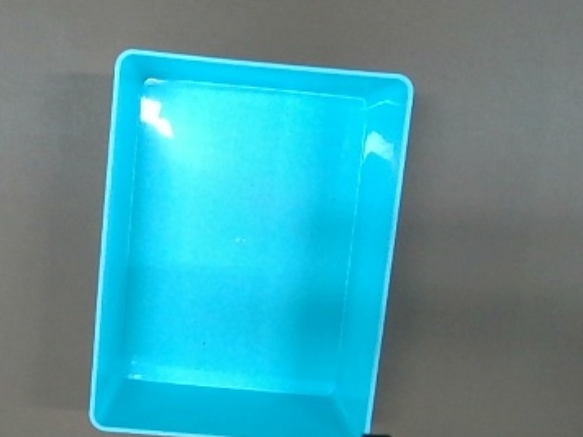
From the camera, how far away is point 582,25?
653 mm

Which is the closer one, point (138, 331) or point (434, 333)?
point (138, 331)

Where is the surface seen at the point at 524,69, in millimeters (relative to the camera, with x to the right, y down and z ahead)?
(224, -144, 649)

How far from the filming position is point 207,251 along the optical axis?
24.52 inches

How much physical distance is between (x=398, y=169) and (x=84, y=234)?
0.303m

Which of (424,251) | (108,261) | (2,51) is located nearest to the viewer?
(108,261)

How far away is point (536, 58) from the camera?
65.0cm

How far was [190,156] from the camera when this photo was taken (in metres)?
0.611

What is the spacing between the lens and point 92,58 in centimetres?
59.0

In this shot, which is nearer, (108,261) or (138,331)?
(108,261)

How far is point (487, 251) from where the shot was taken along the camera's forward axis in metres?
0.662

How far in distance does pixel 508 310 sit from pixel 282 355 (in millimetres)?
234

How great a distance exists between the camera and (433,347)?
665mm

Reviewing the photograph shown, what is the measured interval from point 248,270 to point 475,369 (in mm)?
256

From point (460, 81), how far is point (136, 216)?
13.45 inches

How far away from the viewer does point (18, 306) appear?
0.603 metres

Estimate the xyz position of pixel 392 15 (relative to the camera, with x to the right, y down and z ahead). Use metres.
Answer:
(0.095, -0.194, 0.627)

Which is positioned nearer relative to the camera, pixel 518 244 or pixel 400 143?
pixel 400 143

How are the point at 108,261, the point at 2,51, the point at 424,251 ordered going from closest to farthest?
the point at 108,261 → the point at 2,51 → the point at 424,251

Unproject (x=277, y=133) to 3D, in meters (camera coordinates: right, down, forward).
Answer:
(-0.015, -0.082, 0.621)

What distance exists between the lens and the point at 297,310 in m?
0.641

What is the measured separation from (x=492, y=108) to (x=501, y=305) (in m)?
0.197

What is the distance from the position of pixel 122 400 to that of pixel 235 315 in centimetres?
13.7
